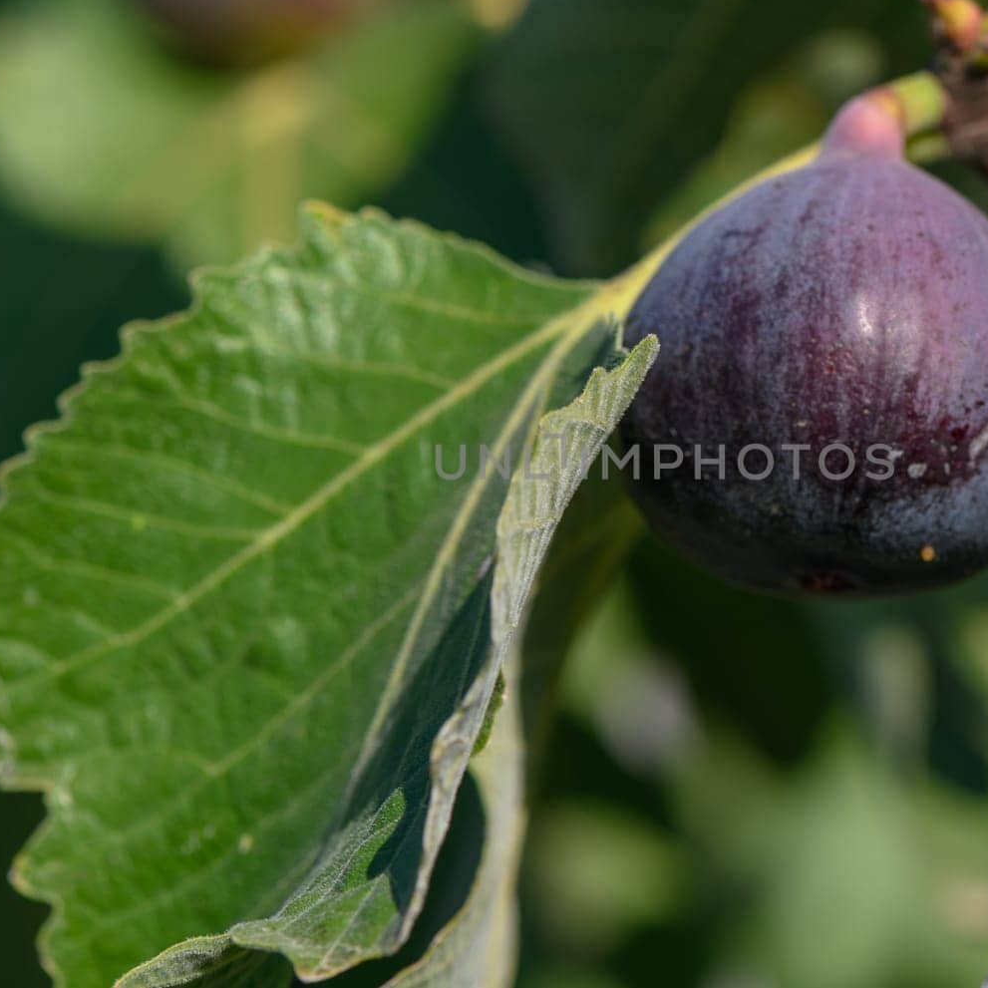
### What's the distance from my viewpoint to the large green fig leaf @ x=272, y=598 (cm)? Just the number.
28.4

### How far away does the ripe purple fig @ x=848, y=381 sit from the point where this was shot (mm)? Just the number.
242

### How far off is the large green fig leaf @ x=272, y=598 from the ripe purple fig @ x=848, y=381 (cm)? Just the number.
7.8

